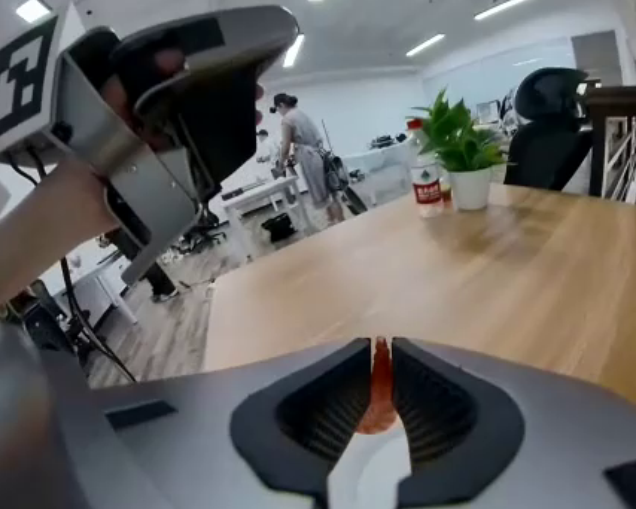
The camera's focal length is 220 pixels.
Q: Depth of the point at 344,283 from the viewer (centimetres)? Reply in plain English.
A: The image puts the point at 344,283 at a depth of 41.2 cm.
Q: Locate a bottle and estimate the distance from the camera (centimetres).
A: 423,186, 46.4 cm
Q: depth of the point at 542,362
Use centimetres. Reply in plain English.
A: The camera is separated from the point at 542,362 by 14.4 cm.
